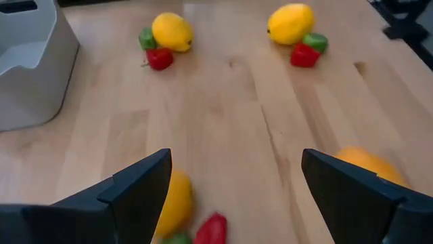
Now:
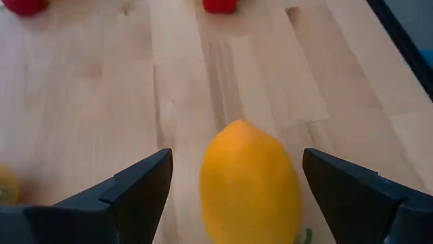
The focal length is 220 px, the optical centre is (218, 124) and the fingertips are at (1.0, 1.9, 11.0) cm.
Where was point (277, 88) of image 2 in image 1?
[360, 124]
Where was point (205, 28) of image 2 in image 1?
[294, 78]
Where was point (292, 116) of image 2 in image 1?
[375, 145]
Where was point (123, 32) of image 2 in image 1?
[232, 81]
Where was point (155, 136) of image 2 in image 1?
[273, 158]
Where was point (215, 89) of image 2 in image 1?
[312, 125]
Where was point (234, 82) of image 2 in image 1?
[325, 119]
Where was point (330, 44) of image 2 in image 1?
[395, 90]
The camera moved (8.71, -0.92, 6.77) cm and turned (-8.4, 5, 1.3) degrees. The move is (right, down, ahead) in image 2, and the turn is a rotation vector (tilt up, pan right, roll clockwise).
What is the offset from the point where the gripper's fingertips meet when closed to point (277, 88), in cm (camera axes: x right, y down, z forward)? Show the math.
Match in image 1: (360, 124)
Lens distortion: small
With the camera's turn undone = (360, 124) rotated by (8.4, -5, -1.3) degrees = (335, 89)
Parallax in x = 335 - 277 = 58 px
Pixels from centre = 335 - 218 = 117 px
Depth = (focal length * move right - pixels from centre * move ahead) / parallax = (220 * 8.71 - 117 * 6.77) / 58 = (1916.2 - 792.09) / 58 = 1124.11 / 58 = 19.4 cm
Right of the camera = (x - centre x) * depth / focal length = (277 - 218) * 19.4 / 220 = 5.2 cm
Down from the camera = (y - centre y) * depth / focal length = (88 - 124) * 19.4 / 220 = -3.2 cm
Offset = (right, down, depth) - fingertips = (5.2, -3.2, 19.4) - (1.0, 1.9, 11.0) = (4.2, -5.1, 8.4) cm
Between the fingers? no
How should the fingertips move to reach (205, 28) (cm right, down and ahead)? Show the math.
Match in image 1: (294, 78)
Lens distortion: small
With the camera's turn undone = (294, 78) rotated by (8.4, -5, -1.3) degrees = (274, 43)
Parallax in x = 274 - 205 = 69 px
Pixels from centre = 274 - 218 = 56 px
Depth = (focal length * move right - pixels from centre * move ahead) / parallax = (220 * 8.71 - 56 * 6.77) / 69 = (1916.2 - 379.12) / 69 = 1537.08 / 69 = 22.3 cm
Right of the camera = (x - centre x) * depth / focal length = (205 - 218) * 22.3 / 220 = -1.3 cm
Down from the camera = (y - centre y) * depth / focal length = (28 - 124) * 22.3 / 220 = -9.7 cm
Offset = (right, down, depth) - fingertips = (-1.3, -9.7, 22.3) - (1.0, 1.9, 11.0) = (-2.3, -11.6, 11.3) cm
Between the fingers? no
